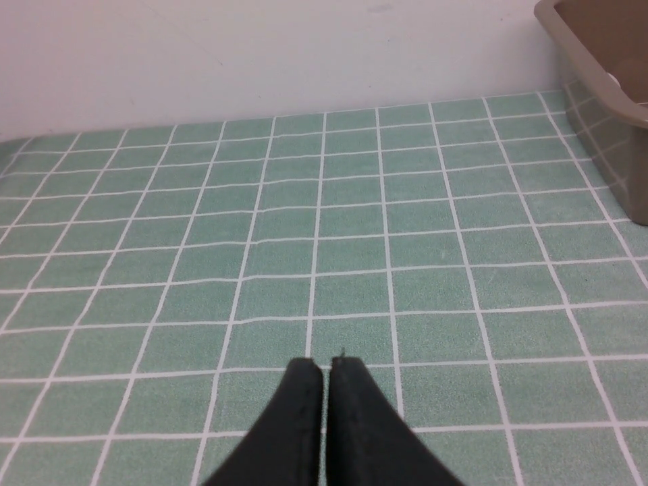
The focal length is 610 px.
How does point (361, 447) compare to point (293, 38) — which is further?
point (293, 38)

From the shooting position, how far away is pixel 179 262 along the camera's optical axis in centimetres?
40.3

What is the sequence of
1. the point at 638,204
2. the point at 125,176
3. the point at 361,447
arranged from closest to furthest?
the point at 361,447
the point at 638,204
the point at 125,176

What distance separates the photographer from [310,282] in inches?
14.74

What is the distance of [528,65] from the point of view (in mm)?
535

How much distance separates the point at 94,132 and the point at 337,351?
0.37 metres

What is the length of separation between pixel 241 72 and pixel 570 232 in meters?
0.31

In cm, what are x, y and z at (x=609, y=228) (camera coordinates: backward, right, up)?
(-38.8, 17.9, 0.9)

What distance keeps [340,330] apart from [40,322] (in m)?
0.18

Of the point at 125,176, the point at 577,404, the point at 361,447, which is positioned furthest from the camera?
the point at 125,176

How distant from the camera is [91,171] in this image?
0.51 m

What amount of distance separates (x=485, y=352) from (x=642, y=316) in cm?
8.7

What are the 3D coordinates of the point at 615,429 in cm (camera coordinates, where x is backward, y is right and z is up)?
(-27.6, 13.0, -8.4)

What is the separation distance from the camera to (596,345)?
31.5 cm

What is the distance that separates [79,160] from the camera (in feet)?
1.74

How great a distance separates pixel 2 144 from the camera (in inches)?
22.73

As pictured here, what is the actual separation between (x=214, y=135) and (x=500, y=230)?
0.27 meters

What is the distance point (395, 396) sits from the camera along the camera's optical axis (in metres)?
0.30

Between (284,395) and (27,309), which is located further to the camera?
(27,309)

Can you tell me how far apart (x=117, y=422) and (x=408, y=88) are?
381 mm

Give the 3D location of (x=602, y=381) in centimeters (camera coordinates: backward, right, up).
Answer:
(-29.7, 13.4, -6.7)

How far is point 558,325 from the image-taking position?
32.7 centimetres
